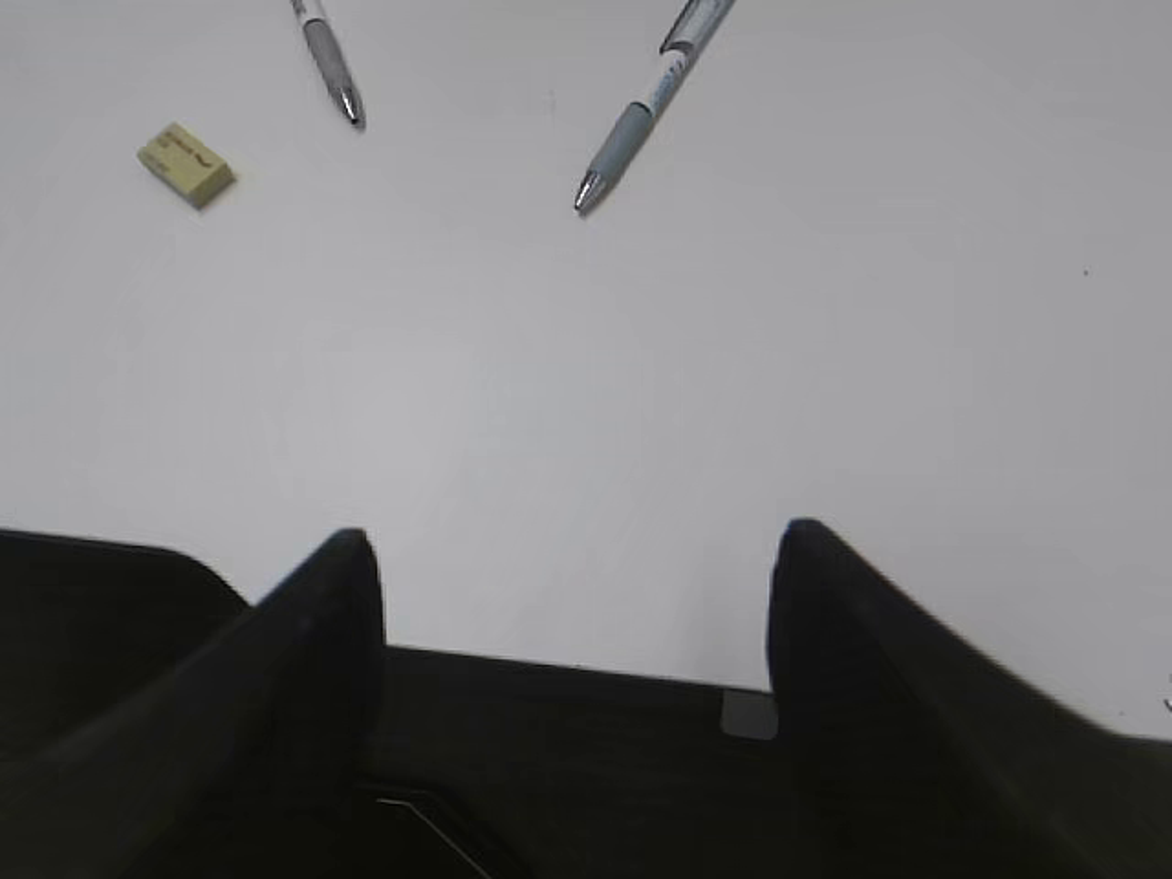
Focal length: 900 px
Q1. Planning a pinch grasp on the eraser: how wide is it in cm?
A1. 2.2

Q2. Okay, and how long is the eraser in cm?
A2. 3.4

